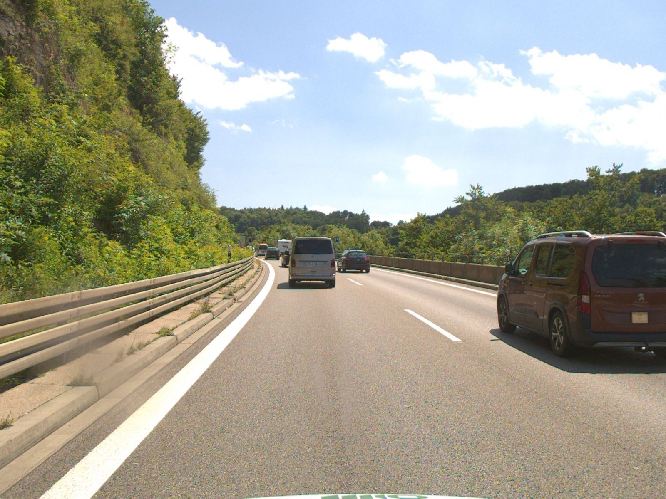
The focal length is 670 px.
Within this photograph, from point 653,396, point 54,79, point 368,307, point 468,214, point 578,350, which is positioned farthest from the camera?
point 468,214

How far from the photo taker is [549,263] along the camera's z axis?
35.1 feet

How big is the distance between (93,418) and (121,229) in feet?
40.1

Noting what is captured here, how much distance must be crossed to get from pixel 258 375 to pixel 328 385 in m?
1.04

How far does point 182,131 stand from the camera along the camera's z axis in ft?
236

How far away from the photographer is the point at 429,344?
35.7 ft

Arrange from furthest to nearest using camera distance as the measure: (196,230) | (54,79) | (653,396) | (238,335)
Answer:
(196,230)
(54,79)
(238,335)
(653,396)

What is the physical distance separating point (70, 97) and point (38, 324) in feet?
51.7

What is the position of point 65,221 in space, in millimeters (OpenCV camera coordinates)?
(-5066, -505, 12759)

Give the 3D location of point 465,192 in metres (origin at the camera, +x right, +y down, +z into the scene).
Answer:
(12.16, -5.00, 61.64)

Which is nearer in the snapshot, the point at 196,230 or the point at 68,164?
the point at 68,164

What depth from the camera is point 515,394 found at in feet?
23.7

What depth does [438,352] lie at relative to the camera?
997cm

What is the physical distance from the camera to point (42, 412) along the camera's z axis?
5.81 m

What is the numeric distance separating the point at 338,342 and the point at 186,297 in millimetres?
5521

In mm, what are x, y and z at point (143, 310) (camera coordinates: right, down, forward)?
(-3283, 1012, 11682)

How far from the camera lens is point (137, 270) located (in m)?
13.4

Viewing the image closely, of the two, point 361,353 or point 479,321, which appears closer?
point 361,353

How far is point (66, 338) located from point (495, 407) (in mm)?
4910

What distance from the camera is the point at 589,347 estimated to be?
911cm

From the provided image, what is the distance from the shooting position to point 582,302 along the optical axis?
932 centimetres

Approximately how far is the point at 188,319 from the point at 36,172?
12.4ft

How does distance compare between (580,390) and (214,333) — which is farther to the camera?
(214,333)
